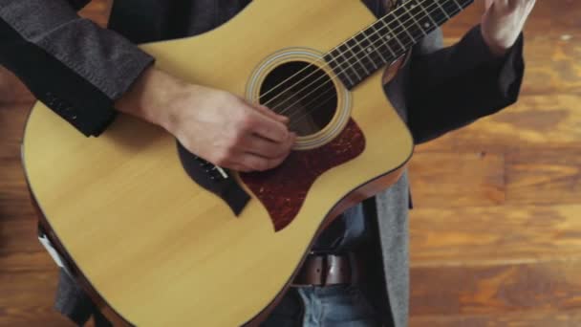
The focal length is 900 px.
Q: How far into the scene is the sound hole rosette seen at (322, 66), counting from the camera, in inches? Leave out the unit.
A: 41.8
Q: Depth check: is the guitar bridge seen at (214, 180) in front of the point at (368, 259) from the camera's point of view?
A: yep
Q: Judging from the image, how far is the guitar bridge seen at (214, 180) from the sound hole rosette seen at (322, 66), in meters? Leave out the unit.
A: 0.186
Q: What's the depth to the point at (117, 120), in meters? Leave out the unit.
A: 1.032
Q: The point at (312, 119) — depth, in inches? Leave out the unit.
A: 42.6
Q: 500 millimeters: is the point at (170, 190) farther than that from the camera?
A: yep
